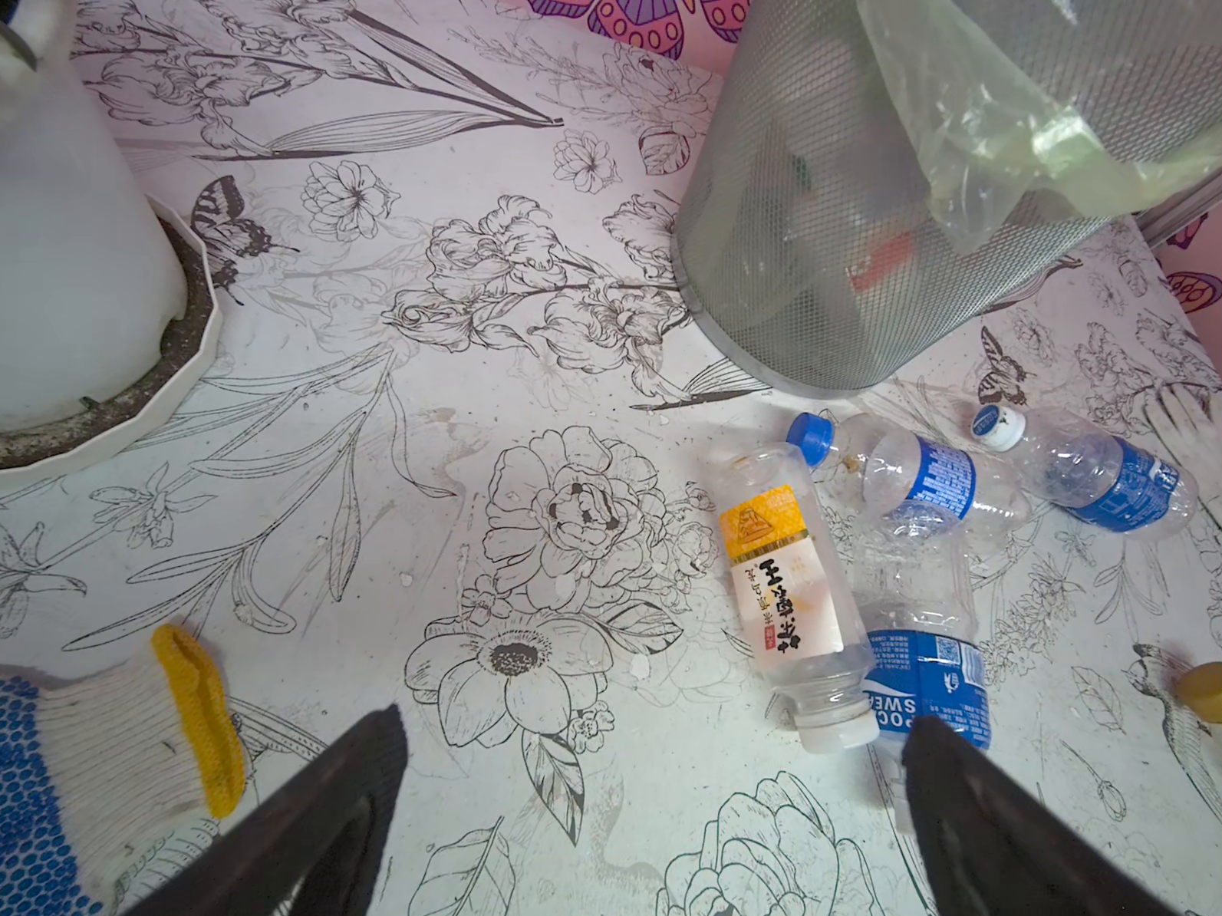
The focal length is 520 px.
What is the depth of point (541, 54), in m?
0.456
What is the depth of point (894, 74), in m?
0.201
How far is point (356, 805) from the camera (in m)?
0.078
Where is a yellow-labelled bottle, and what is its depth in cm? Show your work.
Pixel: (796, 605)
Edges: (740, 620), (848, 583)
Size in the image = √((848 - 740)² + (620 - 583)²) = 114 px
Real size ≈ 6.3 cm
Distance from the camera = focal length × real size / size in the image = 520 × 6.3 / 114 = 28.7 cm
